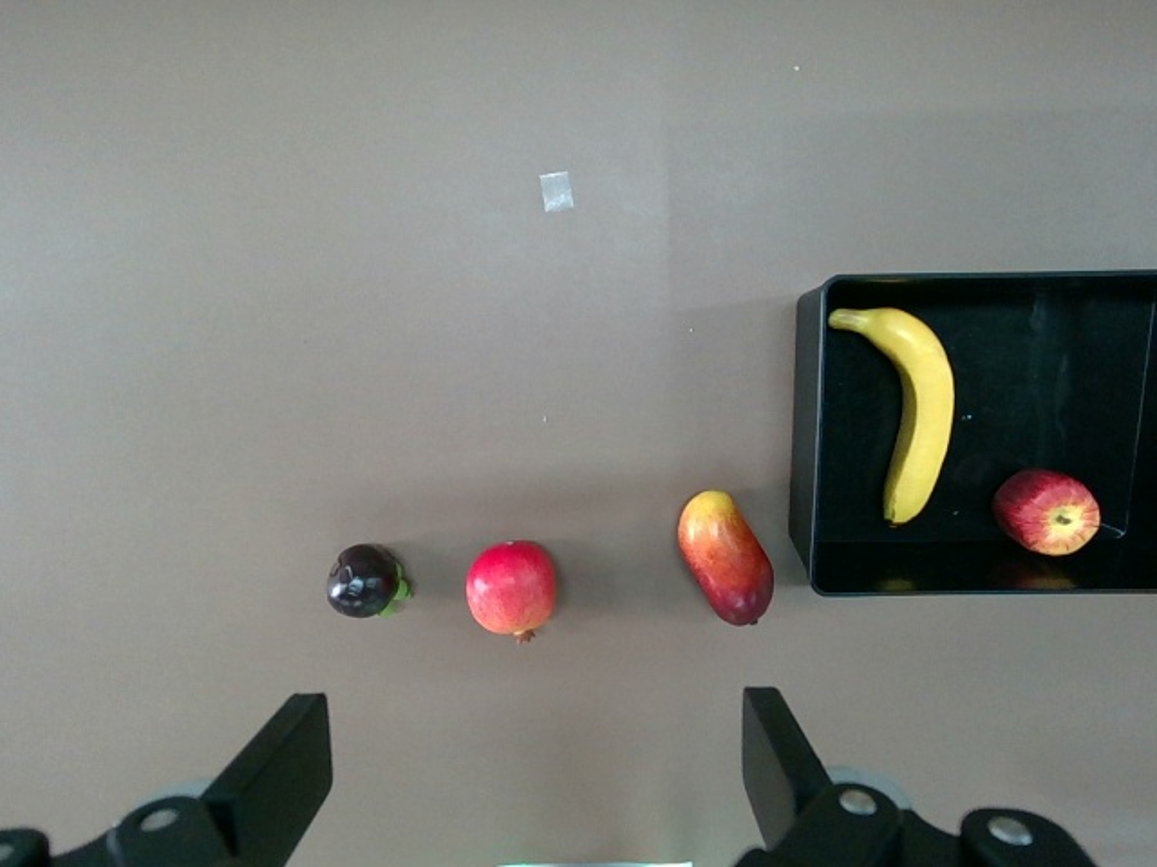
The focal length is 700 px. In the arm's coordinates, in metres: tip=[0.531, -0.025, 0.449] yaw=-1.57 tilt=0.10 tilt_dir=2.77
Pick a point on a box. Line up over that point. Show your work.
Box: pixel (807, 434)
Spot straight below the gripper: (592, 416)
Offset right in the picture ≈ 0.171 m
Offset up in the picture ≈ -0.009 m
Picture right, in the arm's axes = (cos(yaw), sin(yaw)) = (cos(-1.57), sin(-1.57)) = (0.001, -1.000)
Picture up, in the arm's axes = (-sin(yaw), cos(yaw)) = (1.000, 0.001)
Move = offset right × picture right + offset up × picture up = 0.171 × (0.001, -1.000) + (-0.009) × (1.000, 0.001) = (-0.009, -0.171) m
Target = tip + move = (0.531, -0.025) + (-0.009, -0.171) = (0.522, -0.196) m
Distance to move = √((-0.009)² + (-0.171)²) = 0.171 m
Lined up to begin with (within 0.02 m)? 0.171 ≥ 0.02, so no
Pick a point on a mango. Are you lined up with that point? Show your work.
Mango: pixel (722, 559)
Spot straight below the gripper: (592, 416)
Offset right in the picture ≈ 0.107 m
Offset up in the picture ≈ -0.115 m
Picture right, in the arm's axes = (cos(yaw), sin(yaw)) = (cos(-1.57), sin(-1.57)) = (0.001, -1.000)
Picture up, in the arm's axes = (-sin(yaw), cos(yaw)) = (1.000, 0.001)
Move = offset right × picture right + offset up × picture up = 0.107 × (0.001, -1.000) + (-0.115) × (1.000, 0.001) = (-0.115, -0.107) m
Target = tip + move = (0.531, -0.025) + (-0.115, -0.107) = (0.416, -0.132) m
Distance to move = √((-0.115)² + (-0.107)²) = 0.157 m
Lined up (within 0.02 m)? 0.157 ≥ 0.02, so no
